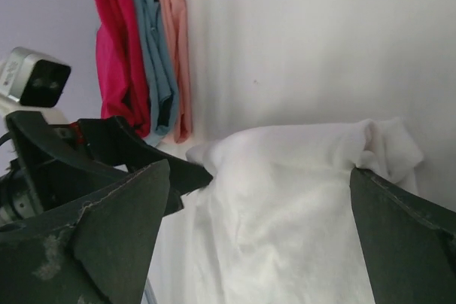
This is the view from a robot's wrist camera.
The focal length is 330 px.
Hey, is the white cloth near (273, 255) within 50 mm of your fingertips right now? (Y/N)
N
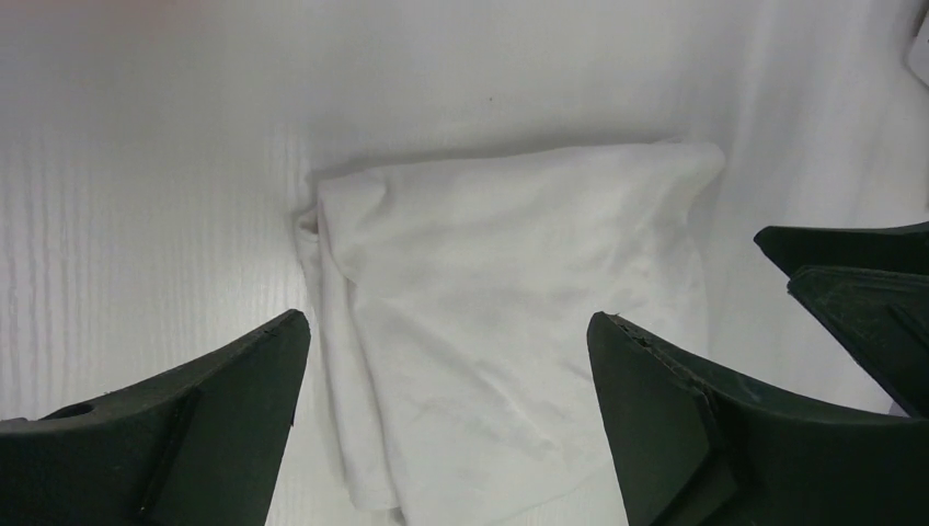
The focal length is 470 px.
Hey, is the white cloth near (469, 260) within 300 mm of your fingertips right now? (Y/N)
Y
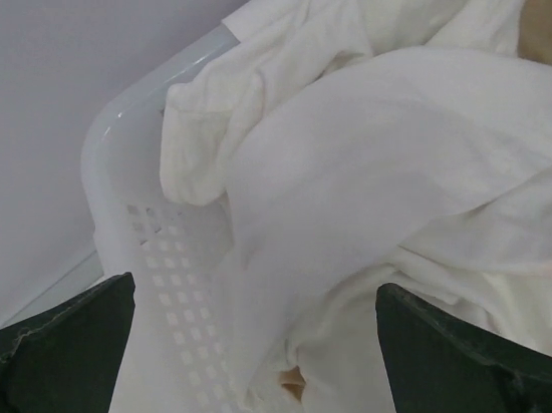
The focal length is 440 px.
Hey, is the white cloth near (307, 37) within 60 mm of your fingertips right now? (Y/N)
N
